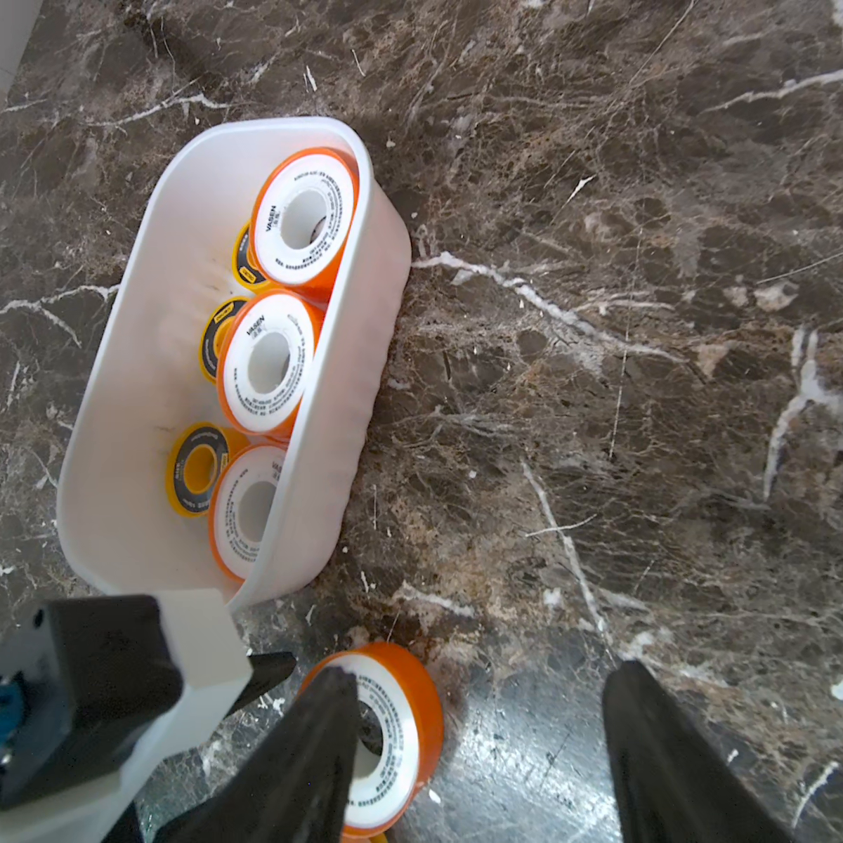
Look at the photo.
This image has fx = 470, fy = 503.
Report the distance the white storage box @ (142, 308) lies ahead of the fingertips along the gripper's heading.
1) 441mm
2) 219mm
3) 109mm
2
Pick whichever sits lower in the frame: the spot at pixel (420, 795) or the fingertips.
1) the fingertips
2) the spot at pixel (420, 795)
2
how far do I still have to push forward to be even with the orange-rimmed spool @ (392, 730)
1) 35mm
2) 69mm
2
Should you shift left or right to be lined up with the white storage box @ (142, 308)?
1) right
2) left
2
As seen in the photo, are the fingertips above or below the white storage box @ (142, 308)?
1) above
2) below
2
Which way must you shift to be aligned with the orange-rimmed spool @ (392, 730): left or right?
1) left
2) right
1
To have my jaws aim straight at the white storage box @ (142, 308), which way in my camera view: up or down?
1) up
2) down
1
